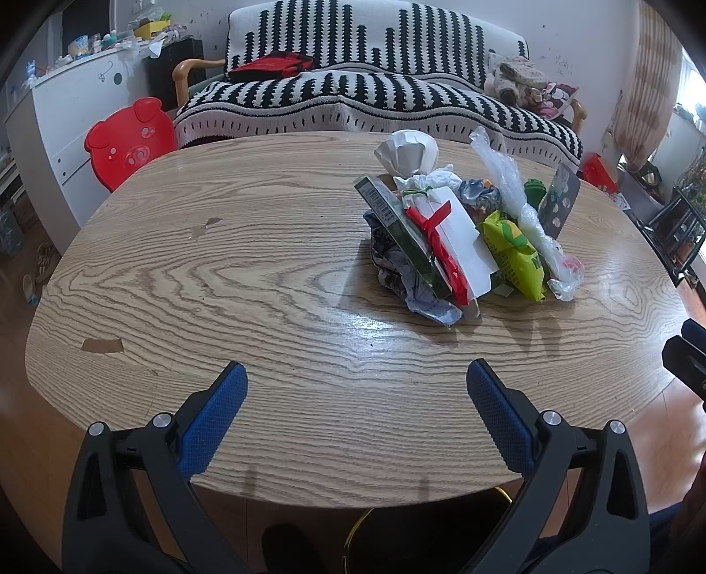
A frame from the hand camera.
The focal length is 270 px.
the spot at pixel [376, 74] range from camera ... 86 centimeters
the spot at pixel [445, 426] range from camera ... 15 centimeters
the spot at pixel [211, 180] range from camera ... 33 centimeters
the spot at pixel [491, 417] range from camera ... 8 centimeters
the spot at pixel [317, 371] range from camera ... 18 centimeters
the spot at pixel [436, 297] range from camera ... 19 centimeters
